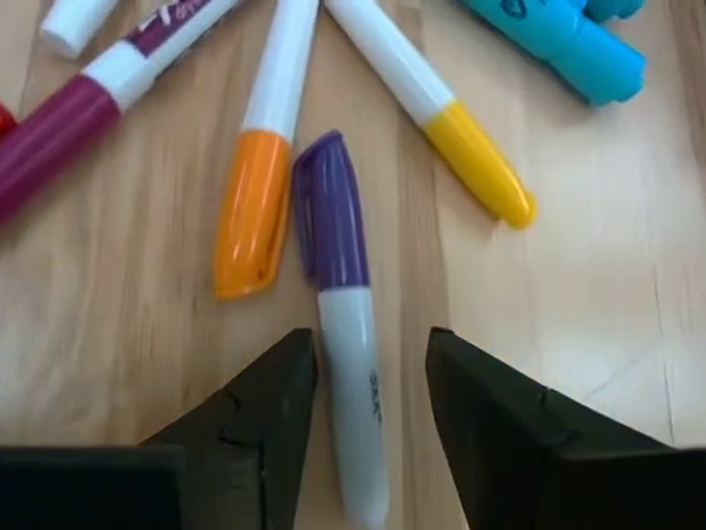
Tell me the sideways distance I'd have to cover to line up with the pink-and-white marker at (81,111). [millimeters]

My estimate is 56 mm left.

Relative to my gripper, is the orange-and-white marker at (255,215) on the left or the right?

That's left.

